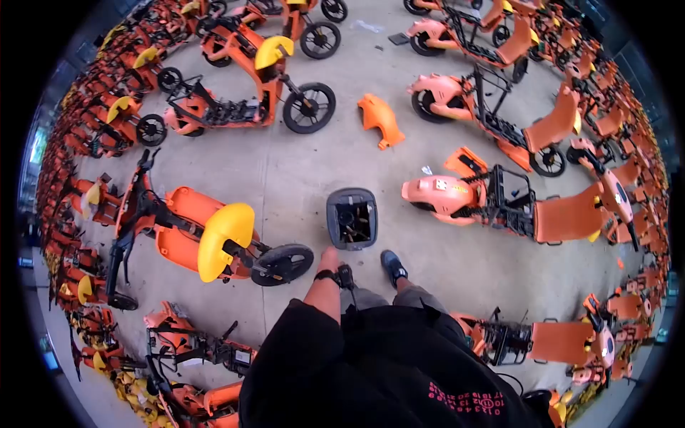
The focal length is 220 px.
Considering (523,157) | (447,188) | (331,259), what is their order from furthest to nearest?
(523,157) > (447,188) > (331,259)

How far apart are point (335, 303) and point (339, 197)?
2.200ft

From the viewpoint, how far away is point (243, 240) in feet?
2.292

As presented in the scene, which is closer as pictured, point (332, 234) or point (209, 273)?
point (209, 273)

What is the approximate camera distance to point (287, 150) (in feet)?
4.680

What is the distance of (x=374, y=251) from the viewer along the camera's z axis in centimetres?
136.5

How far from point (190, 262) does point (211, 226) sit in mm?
152

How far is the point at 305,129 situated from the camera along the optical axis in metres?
1.395

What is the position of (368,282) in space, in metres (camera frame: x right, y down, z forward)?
(0.100, 0.363, 1.285)

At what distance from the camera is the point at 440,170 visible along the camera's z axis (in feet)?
4.621

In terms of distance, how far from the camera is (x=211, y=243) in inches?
24.31

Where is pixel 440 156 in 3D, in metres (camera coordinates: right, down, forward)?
(0.634, -0.469, 1.433)

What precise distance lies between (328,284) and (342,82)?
5.043 ft

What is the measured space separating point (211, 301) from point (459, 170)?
1796 mm

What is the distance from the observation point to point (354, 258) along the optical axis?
1346mm

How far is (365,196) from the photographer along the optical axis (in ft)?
3.479

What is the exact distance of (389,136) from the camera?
1.344 m

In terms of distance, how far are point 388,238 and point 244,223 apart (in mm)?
928

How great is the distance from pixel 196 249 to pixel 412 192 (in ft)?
3.325

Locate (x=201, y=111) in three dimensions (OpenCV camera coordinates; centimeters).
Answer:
(-114.6, -84.1, 121.8)

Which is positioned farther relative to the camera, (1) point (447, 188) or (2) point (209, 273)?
(1) point (447, 188)

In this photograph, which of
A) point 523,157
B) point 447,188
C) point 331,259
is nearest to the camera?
point 331,259
